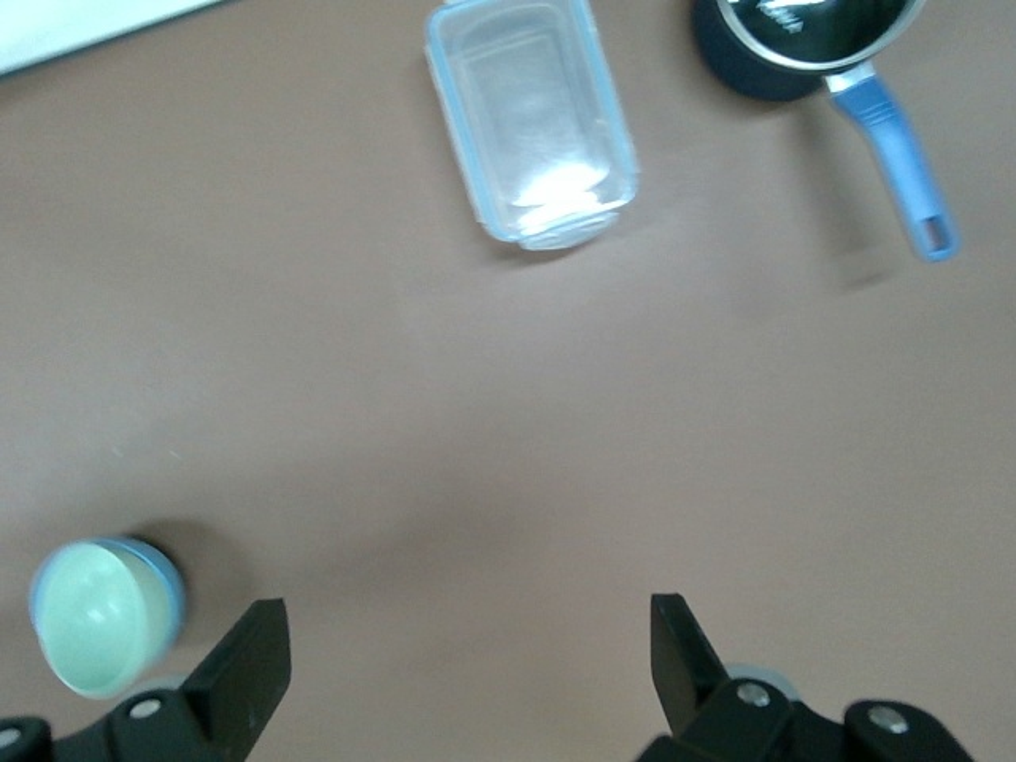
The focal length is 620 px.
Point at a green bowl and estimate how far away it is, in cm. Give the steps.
Position in the image: (94, 616)
Endpoints: (46, 659), (164, 556)
Size in pixels = √((164 − 46)² + (659 − 556)²) = 157 px
True size ≈ 14.1 cm
Distance = focal length × true size / size in pixels = 620 × 14.1 / 157 = 55.7 cm
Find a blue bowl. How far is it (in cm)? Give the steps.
Position in the image: (161, 562)
Endpoints: (48, 664), (161, 551)
Size in pixels = √((161 − 48)² + (664 − 551)²) = 160 px
True size ≈ 14.3 cm
Distance = focal length × true size / size in pixels = 620 × 14.3 / 160 = 55.4 cm
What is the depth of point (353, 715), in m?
0.629
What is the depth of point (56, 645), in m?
0.573
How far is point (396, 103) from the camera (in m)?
0.576
